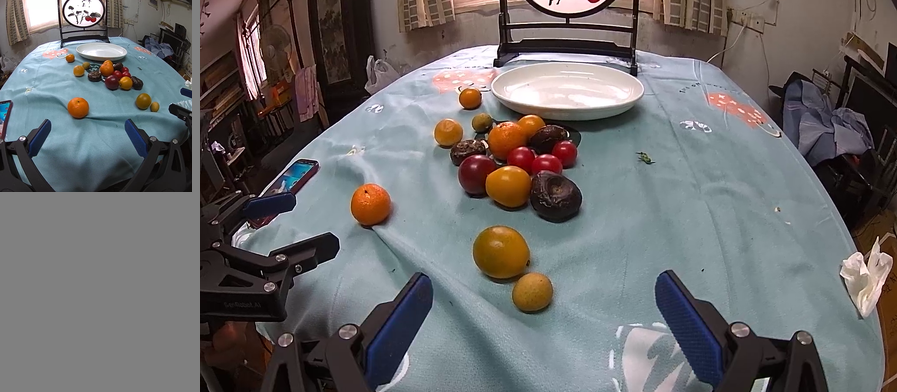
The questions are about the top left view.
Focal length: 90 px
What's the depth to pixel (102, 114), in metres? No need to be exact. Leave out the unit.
0.19

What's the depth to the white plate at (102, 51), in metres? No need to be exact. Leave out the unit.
0.44

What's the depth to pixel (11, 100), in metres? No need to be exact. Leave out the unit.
0.20

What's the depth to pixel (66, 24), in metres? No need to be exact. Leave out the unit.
0.88

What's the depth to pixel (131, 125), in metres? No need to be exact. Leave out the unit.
0.10

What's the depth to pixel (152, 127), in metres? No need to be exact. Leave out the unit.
0.16

